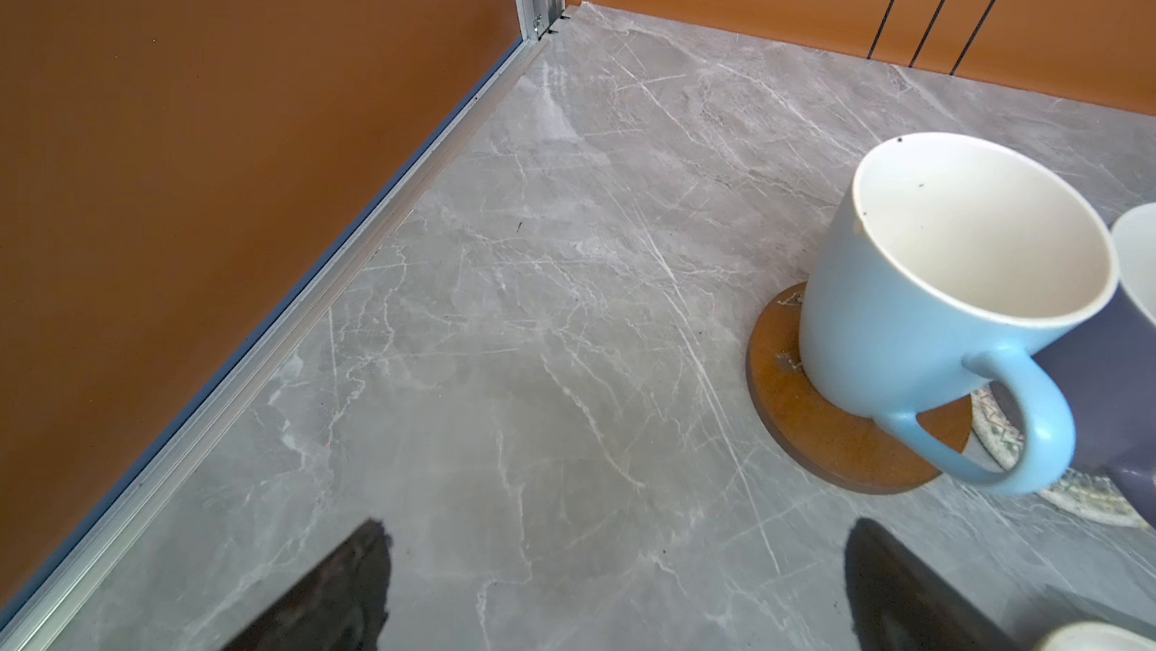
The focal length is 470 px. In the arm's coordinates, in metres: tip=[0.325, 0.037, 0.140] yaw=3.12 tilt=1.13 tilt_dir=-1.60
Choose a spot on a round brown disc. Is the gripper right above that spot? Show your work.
Round brown disc: at (838, 443)
Where the gripper would land: (610, 615)
Error right in the image ≈ 0.109 m
Error up in the image ≈ 0.061 m
Image right, in the arm's axes = (cos(yaw), sin(yaw)) = (cos(3.12), sin(3.12)) = (-1.000, 0.022)
Image up, in the arm's axes = (-sin(yaw), cos(yaw)) = (-0.022, -1.000)
Move = error right × image right + error up × image up = 0.109 × (-1.000, 0.022) + 0.061 × (-0.022, -1.000) = (-0.110, -0.059) m
New position = tip + move = (0.325, 0.037) + (-0.110, -0.059) = (0.215, -0.022) m
Distance to move = √((-0.110)² + (-0.059)²) = 0.125 m
Lined up (within 0.02 m)? 0.125 ≥ 0.02, so no
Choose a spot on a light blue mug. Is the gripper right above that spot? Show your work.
Light blue mug: at (968, 254)
Where the gripper would land: (610, 615)
Error right in the image ≈ 0.152 m
Error up in the image ≈ 0.110 m
Image right, in the arm's axes = (cos(yaw), sin(yaw)) = (cos(3.12), sin(3.12)) = (-1.000, 0.022)
Image up, in the arm's axes = (-sin(yaw), cos(yaw)) = (-0.022, -1.000)
Move = error right × image right + error up × image up = 0.152 × (-1.000, 0.022) + 0.110 × (-0.022, -1.000) = (-0.154, -0.107) m
New position = tip + move = (0.325, 0.037) + (-0.154, -0.107) = (0.171, -0.070) m
Distance to move = √((-0.154)² + (-0.107)²) = 0.188 m
Lined up (within 0.02 m)? 0.188 ≥ 0.02, so no
